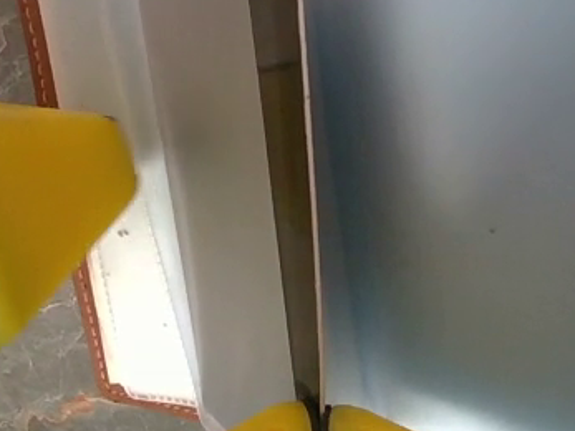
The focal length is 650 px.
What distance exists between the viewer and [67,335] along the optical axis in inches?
7.20

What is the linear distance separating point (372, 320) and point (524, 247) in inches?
1.23

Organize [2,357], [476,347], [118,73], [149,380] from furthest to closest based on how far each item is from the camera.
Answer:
1. [2,357]
2. [149,380]
3. [118,73]
4. [476,347]

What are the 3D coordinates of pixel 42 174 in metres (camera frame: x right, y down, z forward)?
(-0.037, -0.006, 0.100)

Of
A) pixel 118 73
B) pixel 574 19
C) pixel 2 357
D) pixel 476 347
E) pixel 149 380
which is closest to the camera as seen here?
pixel 574 19

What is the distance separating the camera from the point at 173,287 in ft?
0.453

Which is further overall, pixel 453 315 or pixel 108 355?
pixel 108 355

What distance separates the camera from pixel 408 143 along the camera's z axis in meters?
0.097

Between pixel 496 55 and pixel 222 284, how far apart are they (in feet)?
0.213

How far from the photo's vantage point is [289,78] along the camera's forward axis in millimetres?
96

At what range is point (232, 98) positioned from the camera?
107 mm

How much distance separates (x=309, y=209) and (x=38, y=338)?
0.125m

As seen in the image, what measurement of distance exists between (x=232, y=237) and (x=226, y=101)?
0.025 metres

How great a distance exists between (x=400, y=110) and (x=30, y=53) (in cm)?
9.3

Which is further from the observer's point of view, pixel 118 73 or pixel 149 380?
pixel 149 380

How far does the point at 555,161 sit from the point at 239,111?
5.0cm

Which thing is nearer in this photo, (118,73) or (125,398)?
(118,73)

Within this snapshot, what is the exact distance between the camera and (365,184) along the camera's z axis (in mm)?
104

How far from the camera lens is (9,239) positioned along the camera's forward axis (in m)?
0.095

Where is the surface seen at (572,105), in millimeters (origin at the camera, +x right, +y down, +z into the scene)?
(37, -14, 82)

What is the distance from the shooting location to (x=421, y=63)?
0.092 meters

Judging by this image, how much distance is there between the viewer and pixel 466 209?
0.095 meters

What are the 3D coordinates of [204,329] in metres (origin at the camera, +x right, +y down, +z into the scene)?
(-0.017, 0.023, 0.133)
